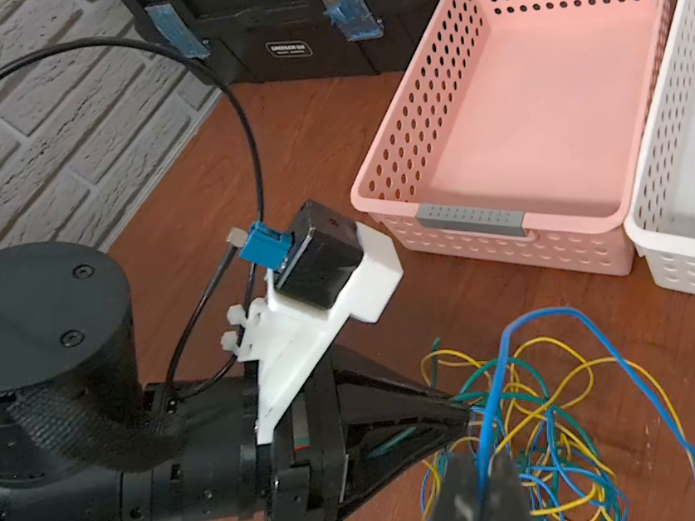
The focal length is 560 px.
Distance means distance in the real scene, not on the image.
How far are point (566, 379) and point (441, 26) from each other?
320mm

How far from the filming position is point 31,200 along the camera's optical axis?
28.78 inches

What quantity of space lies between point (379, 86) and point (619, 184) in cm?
29.9

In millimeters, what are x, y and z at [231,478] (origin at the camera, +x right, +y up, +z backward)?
(-43, -81, -264)

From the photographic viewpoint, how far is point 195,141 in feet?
2.365

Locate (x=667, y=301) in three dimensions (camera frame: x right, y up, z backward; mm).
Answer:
(214, -28, -344)

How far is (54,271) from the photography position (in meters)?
0.227

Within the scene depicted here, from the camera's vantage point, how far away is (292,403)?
274 millimetres

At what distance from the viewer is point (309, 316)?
24.3cm

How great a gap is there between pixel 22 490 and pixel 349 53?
0.472 metres

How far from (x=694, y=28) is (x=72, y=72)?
2.238 feet

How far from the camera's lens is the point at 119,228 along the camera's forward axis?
0.797 metres

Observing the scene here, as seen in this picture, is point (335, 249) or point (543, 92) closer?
point (335, 249)

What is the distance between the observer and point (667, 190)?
0.372m

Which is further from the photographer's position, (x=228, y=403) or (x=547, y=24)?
(x=547, y=24)

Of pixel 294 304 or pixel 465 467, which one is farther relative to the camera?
pixel 294 304

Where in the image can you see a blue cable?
(491, 408)

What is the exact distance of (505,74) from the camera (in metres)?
0.512
